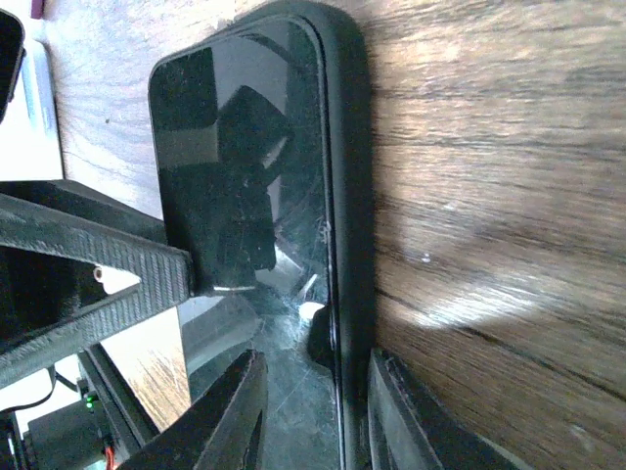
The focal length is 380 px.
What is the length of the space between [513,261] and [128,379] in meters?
0.33

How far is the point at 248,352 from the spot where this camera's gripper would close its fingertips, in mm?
19

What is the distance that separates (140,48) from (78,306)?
0.12 meters

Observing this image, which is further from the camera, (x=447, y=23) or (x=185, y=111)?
(x=185, y=111)

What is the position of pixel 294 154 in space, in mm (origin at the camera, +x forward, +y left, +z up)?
(85, 4, 18)

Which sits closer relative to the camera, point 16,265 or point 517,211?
point 517,211

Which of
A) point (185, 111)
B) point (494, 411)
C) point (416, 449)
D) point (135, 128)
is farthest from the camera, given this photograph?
point (135, 128)

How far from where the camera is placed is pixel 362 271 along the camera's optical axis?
87 millimetres

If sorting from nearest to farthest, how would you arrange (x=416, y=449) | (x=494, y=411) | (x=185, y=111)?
(x=416, y=449)
(x=494, y=411)
(x=185, y=111)

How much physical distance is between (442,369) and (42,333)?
4.64 inches

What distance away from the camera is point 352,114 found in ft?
0.26

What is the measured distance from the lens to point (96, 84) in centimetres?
23.3

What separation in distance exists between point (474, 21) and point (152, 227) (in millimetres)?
125

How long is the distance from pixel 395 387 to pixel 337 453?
1.46 inches

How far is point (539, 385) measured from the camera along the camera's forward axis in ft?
0.23

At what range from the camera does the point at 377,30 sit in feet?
0.26

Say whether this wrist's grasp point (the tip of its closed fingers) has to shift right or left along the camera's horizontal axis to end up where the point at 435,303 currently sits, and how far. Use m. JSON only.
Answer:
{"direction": "right", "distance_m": 0.025}

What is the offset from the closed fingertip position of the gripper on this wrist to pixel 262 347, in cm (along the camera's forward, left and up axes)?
(1.3, 1.5, 0.3)

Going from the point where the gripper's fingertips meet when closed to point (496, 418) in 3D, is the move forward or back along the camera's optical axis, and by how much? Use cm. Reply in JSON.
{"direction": "back", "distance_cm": 1.8}

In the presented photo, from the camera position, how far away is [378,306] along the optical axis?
0.311 ft

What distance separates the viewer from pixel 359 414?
0.09m

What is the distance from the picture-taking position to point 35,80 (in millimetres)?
318

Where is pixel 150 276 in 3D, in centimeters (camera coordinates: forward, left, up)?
(11.9, 5.0, -1.3)

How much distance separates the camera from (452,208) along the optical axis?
7.5 cm

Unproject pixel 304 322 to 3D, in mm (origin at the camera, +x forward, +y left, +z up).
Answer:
(94, 2, -21)

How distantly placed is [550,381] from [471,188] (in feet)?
0.12

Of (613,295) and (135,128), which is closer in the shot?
(613,295)
